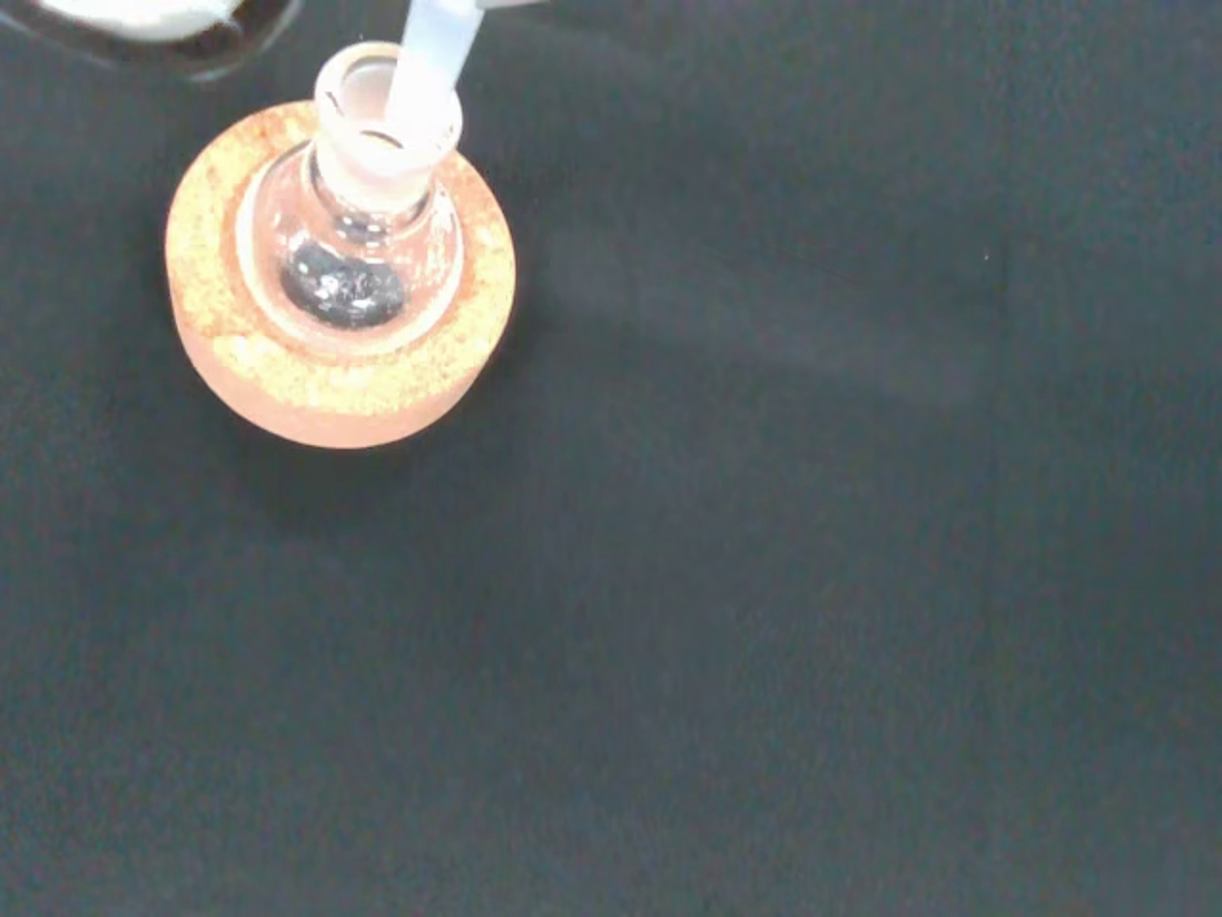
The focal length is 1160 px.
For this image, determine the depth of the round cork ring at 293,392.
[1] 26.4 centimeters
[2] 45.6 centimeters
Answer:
1
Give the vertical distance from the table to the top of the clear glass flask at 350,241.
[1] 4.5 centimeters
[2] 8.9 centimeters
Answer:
2
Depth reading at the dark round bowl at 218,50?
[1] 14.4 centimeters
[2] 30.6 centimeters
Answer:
2
